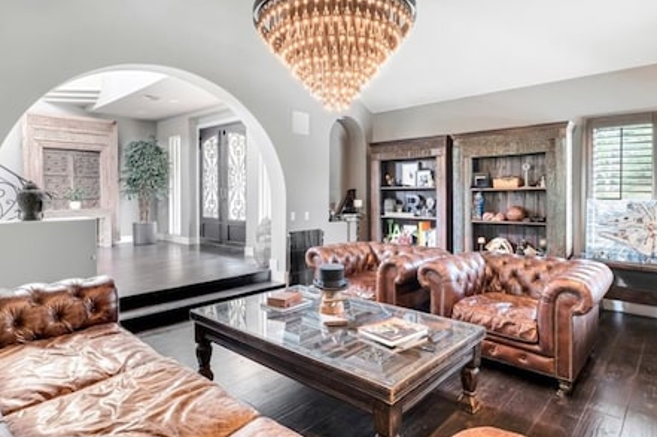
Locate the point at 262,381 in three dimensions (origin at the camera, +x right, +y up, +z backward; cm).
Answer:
(-48, -118, -301)

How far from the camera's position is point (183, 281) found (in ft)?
16.3

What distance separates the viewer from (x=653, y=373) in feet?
10.1

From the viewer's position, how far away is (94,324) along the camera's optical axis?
8.86 ft

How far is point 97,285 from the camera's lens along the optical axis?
277cm

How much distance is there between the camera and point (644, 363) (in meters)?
3.25

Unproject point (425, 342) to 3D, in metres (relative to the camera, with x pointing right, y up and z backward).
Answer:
(0.55, -0.70, -2.32)

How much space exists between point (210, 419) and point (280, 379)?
4.63 feet

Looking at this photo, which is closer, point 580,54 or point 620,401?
point 620,401

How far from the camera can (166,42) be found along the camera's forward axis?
13.7ft

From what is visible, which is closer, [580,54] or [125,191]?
[580,54]

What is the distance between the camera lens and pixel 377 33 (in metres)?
2.08

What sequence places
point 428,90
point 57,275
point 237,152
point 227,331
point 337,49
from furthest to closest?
point 237,152 → point 428,90 → point 57,275 → point 227,331 → point 337,49

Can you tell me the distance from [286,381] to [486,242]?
11.2ft

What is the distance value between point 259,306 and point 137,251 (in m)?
5.64

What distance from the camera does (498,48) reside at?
174 inches

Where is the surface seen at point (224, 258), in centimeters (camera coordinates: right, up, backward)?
(-171, -64, -666)

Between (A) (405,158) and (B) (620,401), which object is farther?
(A) (405,158)

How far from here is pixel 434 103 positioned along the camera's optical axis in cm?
580

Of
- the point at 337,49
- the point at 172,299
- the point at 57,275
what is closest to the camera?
the point at 337,49

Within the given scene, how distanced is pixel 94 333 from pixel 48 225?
1.54 metres

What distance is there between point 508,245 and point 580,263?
65.1 inches

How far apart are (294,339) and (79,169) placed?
814cm
